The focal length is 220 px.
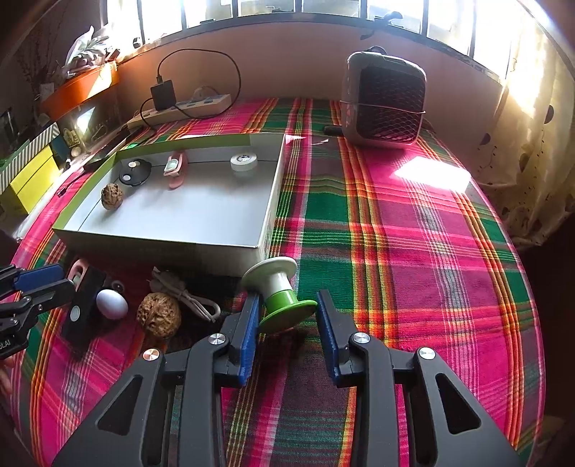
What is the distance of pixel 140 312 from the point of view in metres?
0.107

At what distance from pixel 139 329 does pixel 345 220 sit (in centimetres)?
18.2

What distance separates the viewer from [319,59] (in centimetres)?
35.7

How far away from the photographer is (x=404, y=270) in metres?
0.148

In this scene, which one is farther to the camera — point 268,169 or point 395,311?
point 268,169

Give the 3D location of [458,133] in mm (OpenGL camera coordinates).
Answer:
(448, 281, -393)

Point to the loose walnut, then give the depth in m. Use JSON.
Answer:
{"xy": [159, 314], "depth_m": 0.107}

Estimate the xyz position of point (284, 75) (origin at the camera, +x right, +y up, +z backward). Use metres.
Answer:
(-0.002, 0.374, -0.397)

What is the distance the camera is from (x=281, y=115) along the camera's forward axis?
0.350m

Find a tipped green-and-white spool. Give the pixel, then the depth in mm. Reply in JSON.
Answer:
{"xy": [277, 287], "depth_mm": 113}

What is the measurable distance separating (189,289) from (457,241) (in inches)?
9.22

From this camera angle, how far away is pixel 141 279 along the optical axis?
14.5cm

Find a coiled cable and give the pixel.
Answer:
(187, 294)

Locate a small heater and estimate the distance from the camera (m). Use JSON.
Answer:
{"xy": [384, 104], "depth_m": 0.213}

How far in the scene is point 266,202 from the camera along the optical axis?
193 millimetres

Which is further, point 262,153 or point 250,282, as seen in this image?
point 262,153

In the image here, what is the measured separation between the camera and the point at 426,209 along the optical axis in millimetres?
191

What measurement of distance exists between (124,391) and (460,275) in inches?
8.75

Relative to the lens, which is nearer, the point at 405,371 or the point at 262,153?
the point at 405,371

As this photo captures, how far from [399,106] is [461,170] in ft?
0.503

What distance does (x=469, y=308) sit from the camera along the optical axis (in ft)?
0.403
